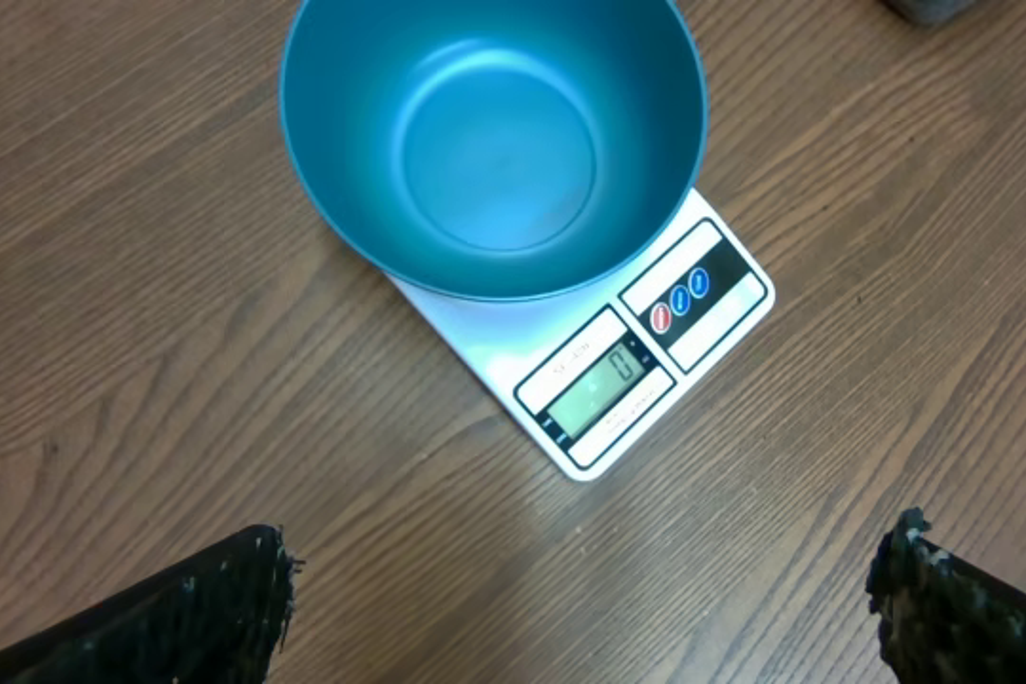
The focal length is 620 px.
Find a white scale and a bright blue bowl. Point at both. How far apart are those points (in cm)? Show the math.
White scale: at (586, 358), depth ≈ 31.3 cm
Bright blue bowl: at (494, 120), depth ≈ 30.7 cm
Difference in the image plane ≈ 12.7 cm
Depth difference = 31.3 − 30.7 = 0.6 cm
Straight-line distance = √(difference in the image plane² + depth difference²) = √(12.7² + 0.6²) = 12.7 cm
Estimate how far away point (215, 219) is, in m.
0.319
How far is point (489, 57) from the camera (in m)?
0.308
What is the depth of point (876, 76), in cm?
38.4
